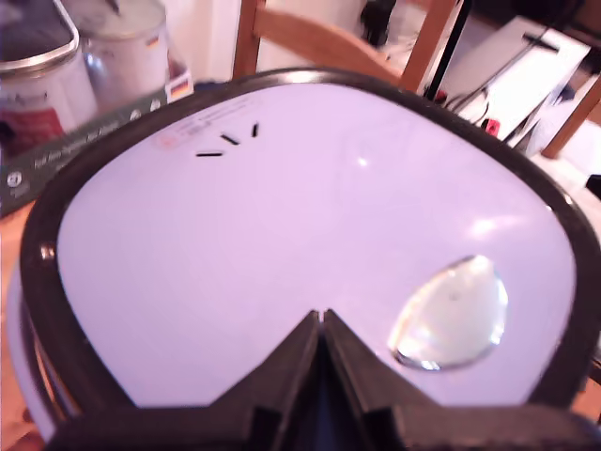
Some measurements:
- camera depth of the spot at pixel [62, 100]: 405 mm.
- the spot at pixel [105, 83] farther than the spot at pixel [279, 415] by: 375 mm.
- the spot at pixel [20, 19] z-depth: 410 mm.
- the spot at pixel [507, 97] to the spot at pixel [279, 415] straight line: 1482 mm.
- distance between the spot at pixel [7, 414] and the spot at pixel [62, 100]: 276 mm.
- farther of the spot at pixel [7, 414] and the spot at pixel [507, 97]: The spot at pixel [507, 97].
